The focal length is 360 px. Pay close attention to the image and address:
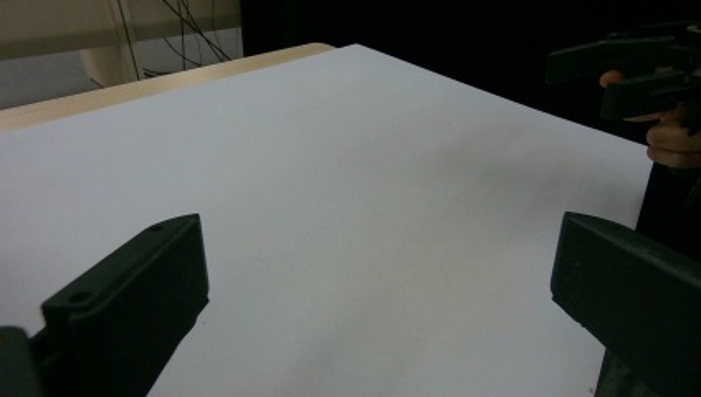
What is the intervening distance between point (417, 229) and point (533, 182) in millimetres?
163

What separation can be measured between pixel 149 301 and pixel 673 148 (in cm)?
35.1

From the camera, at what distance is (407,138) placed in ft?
1.412

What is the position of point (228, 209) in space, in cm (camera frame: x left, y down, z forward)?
(10.1, 0.9, 29.9)

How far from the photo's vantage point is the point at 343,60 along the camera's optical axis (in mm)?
618

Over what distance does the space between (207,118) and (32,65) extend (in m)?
1.861

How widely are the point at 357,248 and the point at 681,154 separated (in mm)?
255

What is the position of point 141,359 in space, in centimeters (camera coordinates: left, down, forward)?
(3.8, 2.9, 6.4)

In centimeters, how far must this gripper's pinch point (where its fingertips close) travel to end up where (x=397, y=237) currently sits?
18.9

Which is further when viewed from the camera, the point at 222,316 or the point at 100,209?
the point at 100,209

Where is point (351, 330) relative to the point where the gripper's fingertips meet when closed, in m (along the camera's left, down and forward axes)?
(0.009, 0.076, 0.114)

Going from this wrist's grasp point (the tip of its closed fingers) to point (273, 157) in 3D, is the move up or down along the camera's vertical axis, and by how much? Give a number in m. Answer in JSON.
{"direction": "up", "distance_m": 0.049}

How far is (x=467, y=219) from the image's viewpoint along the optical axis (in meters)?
0.326

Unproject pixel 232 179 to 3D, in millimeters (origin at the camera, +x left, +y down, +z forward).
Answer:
(109, -18, 330)

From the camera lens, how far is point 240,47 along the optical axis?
175.1 cm

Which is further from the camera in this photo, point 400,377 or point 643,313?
point 400,377

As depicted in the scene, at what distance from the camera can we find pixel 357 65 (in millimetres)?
608

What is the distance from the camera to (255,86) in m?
0.492

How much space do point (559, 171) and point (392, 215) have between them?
8.89 inches

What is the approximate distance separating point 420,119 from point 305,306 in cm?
31.6

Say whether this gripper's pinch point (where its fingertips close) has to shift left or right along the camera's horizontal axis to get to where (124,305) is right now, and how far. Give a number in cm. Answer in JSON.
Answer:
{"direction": "left", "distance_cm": 4.8}

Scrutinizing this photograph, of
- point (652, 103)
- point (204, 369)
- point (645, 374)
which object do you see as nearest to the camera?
point (645, 374)

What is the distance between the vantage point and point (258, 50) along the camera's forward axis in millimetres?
1463

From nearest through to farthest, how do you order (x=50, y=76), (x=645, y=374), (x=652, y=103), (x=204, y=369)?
(x=645, y=374) < (x=204, y=369) < (x=652, y=103) < (x=50, y=76)

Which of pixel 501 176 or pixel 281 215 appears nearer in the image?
pixel 281 215

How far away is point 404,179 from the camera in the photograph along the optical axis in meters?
0.364

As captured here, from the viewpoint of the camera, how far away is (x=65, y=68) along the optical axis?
1.778 m
